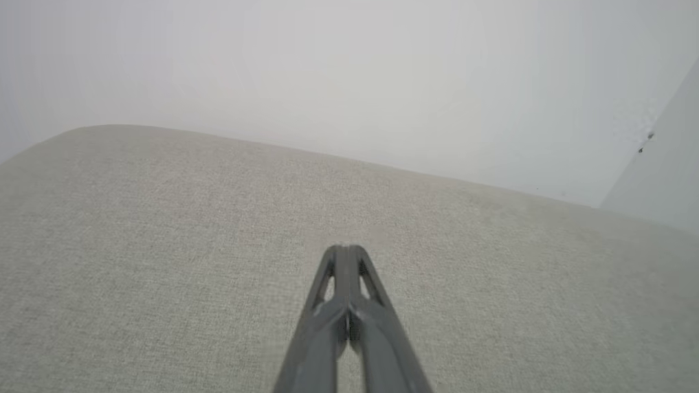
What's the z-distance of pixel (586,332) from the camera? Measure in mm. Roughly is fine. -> 278 mm.
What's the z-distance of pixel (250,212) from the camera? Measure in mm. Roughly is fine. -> 329 mm.
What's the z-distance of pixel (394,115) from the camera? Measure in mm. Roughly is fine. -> 656 mm.
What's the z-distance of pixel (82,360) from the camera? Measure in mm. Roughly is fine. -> 185 mm.
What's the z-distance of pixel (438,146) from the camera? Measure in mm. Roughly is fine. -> 692 mm.
